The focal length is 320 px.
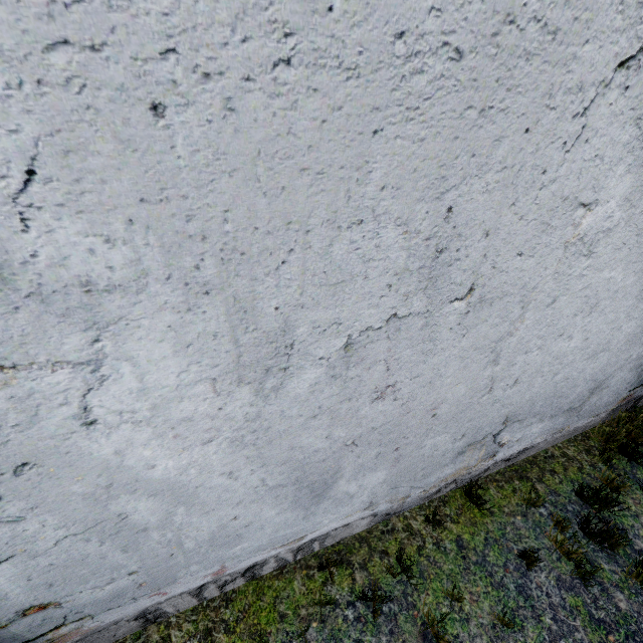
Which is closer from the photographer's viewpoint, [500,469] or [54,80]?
[54,80]

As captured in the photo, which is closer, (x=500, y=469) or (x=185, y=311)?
(x=185, y=311)

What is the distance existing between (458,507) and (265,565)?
106 inches

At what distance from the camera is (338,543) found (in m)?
4.12

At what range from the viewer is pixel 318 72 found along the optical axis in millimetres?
1177

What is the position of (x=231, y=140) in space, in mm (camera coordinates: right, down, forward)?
(-334, -674, 1195)

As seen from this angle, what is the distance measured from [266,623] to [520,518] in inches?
138

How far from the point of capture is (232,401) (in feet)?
6.49

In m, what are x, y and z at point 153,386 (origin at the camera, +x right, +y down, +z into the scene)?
(-0.89, 0.34, 1.70)

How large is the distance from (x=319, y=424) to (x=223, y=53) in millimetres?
2211

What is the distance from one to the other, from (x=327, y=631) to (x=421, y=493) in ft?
6.03

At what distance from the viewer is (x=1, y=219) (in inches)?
42.6

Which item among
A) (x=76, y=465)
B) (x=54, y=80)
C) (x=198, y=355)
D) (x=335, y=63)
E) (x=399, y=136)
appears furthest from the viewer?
(x=76, y=465)

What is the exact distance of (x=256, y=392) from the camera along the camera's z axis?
2.01 metres

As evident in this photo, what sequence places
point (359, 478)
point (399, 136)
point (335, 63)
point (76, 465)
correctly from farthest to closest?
point (359, 478)
point (76, 465)
point (399, 136)
point (335, 63)

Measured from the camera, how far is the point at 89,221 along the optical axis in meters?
1.18

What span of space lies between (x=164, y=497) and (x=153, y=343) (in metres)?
1.38

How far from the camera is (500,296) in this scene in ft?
7.86

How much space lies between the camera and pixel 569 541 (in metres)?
4.22

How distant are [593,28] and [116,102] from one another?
2051 millimetres

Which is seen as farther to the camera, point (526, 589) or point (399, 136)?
point (526, 589)

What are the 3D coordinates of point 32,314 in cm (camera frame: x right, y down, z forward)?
(-115, -3, 128)

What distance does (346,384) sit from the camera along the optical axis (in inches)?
90.7
